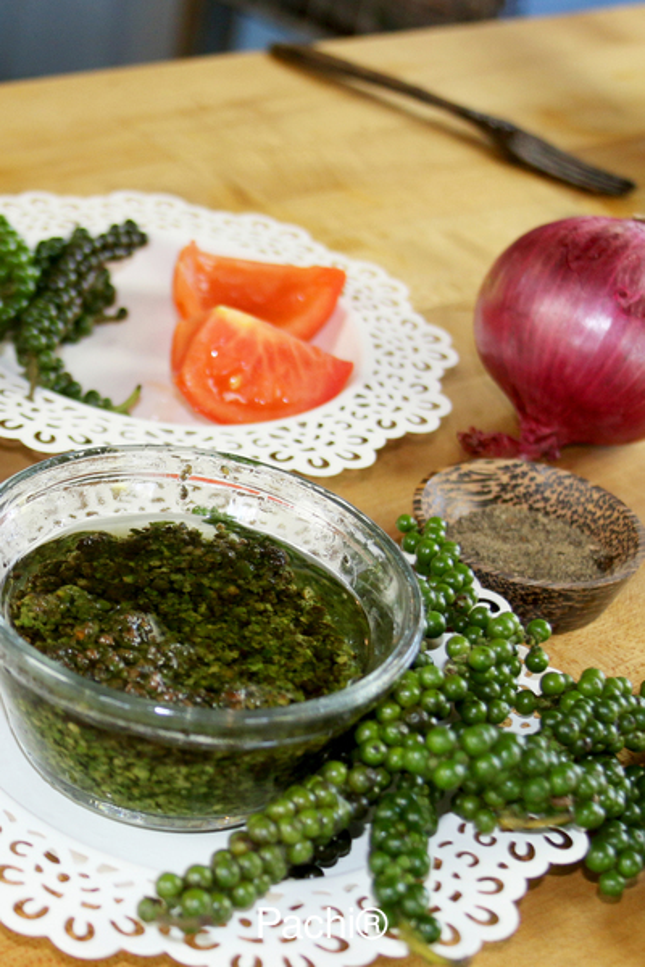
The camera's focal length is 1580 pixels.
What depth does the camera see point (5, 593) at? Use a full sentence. The distance from the camera to point (5, 593) is 40.2 centimetres.
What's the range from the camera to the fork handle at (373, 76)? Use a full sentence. The z-distance from the camera to the fork handle at (373, 76) is 73.8 centimetres.
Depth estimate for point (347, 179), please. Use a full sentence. The distance between the lens and point (347, 179) is 67.1 centimetres.
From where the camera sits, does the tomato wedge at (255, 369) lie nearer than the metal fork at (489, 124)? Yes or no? Yes
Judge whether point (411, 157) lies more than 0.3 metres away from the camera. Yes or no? Yes
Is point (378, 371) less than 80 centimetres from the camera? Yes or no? Yes
